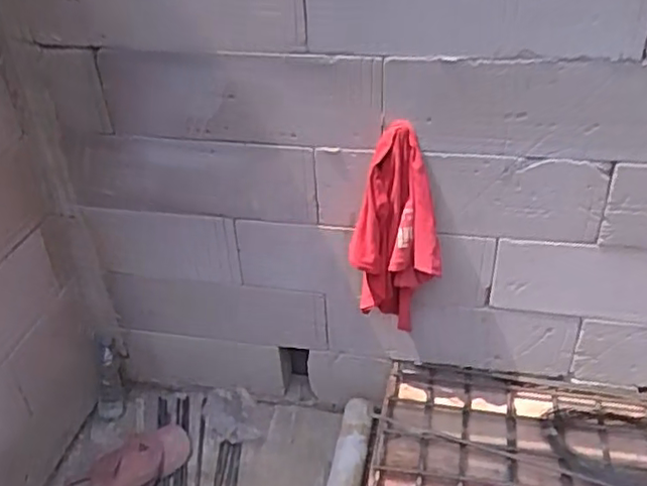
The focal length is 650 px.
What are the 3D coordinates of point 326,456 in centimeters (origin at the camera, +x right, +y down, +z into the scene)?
(0.7, 59.0, 180.8)

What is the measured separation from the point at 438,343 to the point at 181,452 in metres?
0.809

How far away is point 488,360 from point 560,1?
940 mm

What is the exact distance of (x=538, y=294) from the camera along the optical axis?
153.4 centimetres

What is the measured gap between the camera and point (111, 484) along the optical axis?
1.805 meters

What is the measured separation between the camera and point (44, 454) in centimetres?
187.7

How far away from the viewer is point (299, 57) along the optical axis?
1.265m

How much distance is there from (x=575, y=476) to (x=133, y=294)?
1.232 meters

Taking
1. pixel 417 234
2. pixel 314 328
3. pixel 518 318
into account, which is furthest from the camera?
pixel 314 328

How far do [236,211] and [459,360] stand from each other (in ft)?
2.329

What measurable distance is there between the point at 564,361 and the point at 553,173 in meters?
0.560

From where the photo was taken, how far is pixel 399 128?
1317 mm

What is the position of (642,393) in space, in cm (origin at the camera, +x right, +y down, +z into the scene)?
(81.4, 38.4, 166.7)

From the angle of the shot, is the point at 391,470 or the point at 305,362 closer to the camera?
the point at 391,470

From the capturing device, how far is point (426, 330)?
5.477 ft

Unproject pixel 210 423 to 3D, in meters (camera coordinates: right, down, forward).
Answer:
(-0.334, 0.533, 1.927)

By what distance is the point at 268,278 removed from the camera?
5.682ft

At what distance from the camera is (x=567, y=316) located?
1555 mm

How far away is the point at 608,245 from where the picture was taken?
1.409m

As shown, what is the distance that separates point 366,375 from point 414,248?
0.587 m

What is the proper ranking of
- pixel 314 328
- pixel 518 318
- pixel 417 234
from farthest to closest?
pixel 314 328
pixel 518 318
pixel 417 234

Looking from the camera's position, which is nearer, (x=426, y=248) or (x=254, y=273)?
(x=426, y=248)

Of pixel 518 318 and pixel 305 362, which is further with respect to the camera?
pixel 305 362
